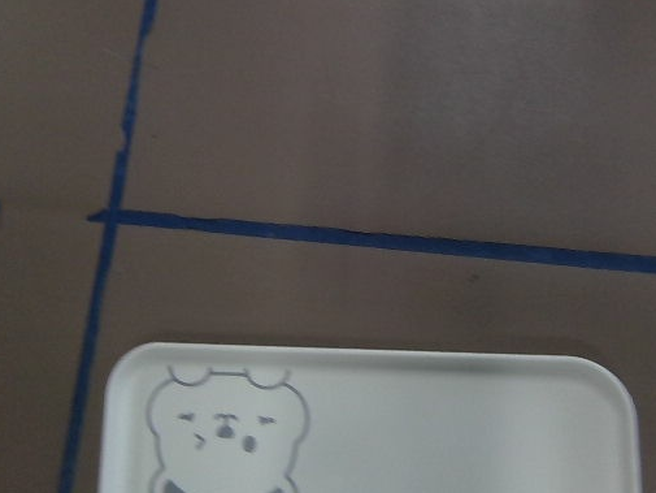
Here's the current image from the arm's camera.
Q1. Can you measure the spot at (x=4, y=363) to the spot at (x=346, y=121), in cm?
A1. 27.8 centimetres

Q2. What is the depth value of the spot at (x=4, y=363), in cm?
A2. 41.1 centimetres

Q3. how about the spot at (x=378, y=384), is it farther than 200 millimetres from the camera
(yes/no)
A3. Yes

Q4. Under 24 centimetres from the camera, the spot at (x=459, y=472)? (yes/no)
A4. No

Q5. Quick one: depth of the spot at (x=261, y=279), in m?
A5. 0.385 metres

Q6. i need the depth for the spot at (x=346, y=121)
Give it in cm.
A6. 39.1 centimetres

